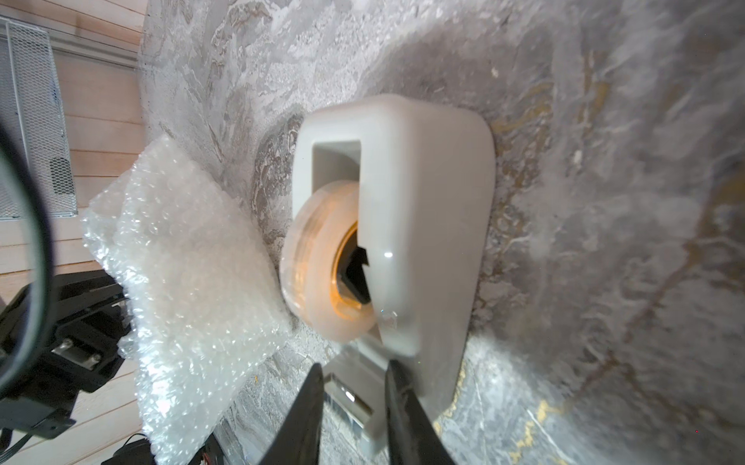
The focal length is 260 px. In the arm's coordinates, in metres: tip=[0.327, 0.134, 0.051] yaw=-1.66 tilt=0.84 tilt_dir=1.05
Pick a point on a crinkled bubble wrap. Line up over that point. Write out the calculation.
Crinkled bubble wrap: pixel (172, 238)
Going straight down, the gripper lands at: (359, 377)
Error right in the image: about -0.137 m
Error up in the image: about 0.033 m
Image right, in the arm's axes = (cos(yaw), sin(yaw)) = (cos(-1.66), sin(-1.66)) = (-0.089, -0.996)
Image up, in the arm's axes = (-sin(yaw), cos(yaw)) = (0.996, -0.089)
Move = error right * image right + error up * image up = -0.137 * (-0.089, -0.996) + 0.033 * (0.996, -0.089) = (0.045, 0.134) m
New position = tip + move = (0.327, 0.134) + (0.045, 0.134) = (0.372, 0.268) m
Length of the move = sqrt(0.045^2 + 0.134^2) = 0.141 m
Lined up before moving (within 0.02 m)? 0.141 >= 0.02, so no
